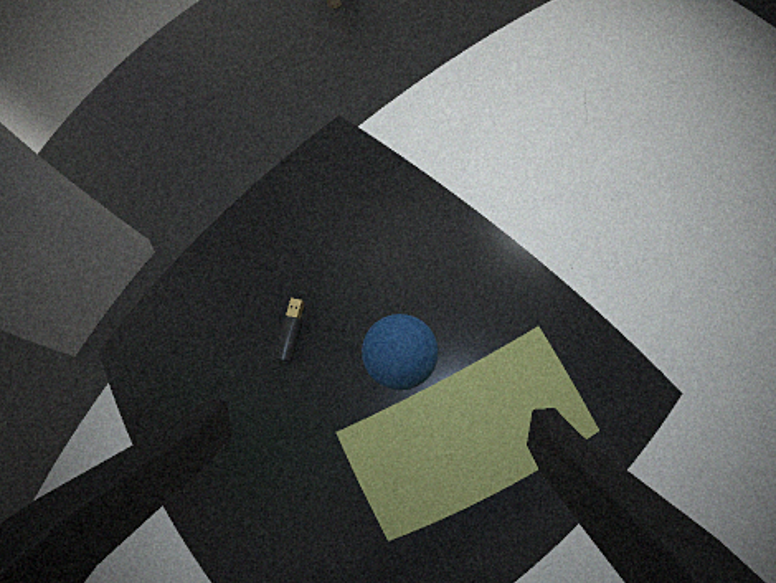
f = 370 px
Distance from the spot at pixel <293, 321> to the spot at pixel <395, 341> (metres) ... 0.079
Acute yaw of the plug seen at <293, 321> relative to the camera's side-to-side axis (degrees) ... 78
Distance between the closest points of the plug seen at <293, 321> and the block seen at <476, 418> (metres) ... 0.060
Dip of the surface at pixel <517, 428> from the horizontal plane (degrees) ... 0
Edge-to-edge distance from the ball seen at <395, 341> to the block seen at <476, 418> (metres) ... 0.006
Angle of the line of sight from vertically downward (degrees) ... 24
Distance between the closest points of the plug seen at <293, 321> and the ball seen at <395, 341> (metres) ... 0.050
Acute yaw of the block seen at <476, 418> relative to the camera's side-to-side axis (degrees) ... 25
